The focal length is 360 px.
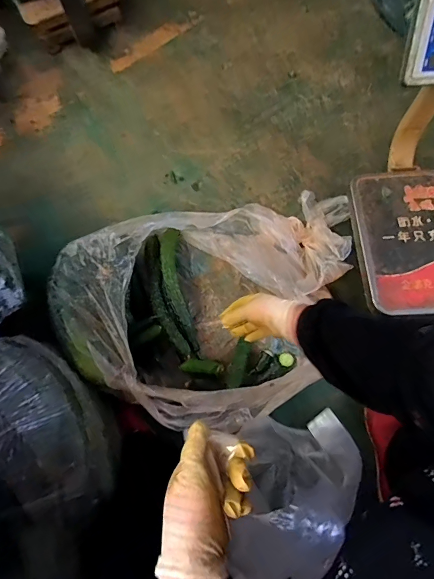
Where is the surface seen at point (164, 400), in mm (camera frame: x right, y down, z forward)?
(-94, 201, 644)

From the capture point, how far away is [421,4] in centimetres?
56.8

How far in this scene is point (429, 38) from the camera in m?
0.593

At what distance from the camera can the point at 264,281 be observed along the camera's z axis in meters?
0.808

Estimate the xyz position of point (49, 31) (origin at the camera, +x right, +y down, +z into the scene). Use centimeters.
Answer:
(-53.2, -81.8, 112.7)

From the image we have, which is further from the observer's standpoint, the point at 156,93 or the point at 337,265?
the point at 156,93

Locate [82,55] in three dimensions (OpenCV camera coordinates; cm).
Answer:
(-41.6, -72.6, 110.2)

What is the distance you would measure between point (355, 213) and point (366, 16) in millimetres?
818

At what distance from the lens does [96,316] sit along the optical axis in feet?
2.131

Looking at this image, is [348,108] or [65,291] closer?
[65,291]

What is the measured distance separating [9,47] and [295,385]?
129.9cm

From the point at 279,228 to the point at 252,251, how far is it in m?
0.084

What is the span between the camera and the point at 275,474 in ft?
2.042

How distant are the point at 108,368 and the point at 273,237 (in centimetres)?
45.2

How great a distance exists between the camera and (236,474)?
13.74 inches

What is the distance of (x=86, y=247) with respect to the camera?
0.697 m

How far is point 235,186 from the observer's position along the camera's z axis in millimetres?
925

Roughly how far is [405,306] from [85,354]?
0.621 meters

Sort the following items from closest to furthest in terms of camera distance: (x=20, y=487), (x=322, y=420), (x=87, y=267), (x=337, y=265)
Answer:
(x=20, y=487)
(x=322, y=420)
(x=87, y=267)
(x=337, y=265)

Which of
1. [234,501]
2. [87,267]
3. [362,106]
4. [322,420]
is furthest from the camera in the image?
[362,106]

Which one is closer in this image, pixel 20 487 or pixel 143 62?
pixel 20 487

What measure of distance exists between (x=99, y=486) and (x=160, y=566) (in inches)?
9.45

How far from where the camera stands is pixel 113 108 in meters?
1.019
